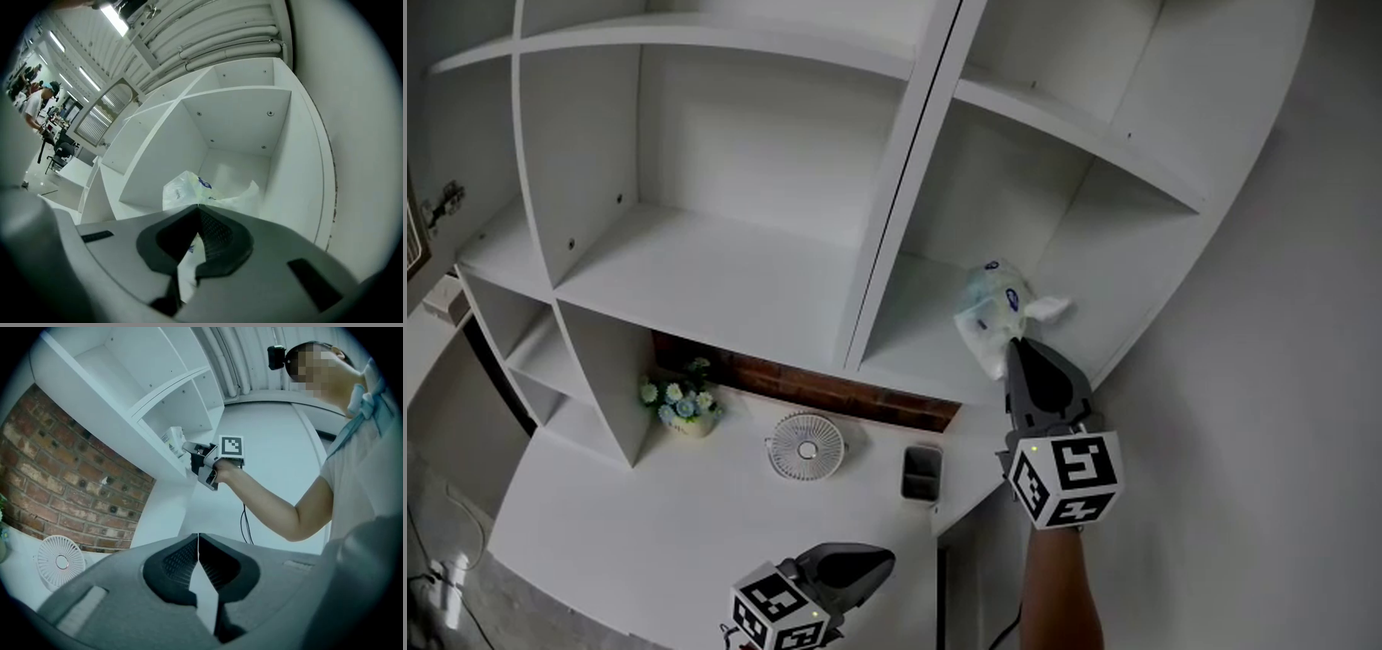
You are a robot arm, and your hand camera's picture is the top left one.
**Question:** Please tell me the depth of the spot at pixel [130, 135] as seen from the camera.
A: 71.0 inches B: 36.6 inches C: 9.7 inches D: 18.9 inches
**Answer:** D

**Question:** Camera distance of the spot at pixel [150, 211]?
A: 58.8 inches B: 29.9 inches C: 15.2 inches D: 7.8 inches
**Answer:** D

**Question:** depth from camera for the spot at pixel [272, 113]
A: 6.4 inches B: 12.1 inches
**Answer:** A

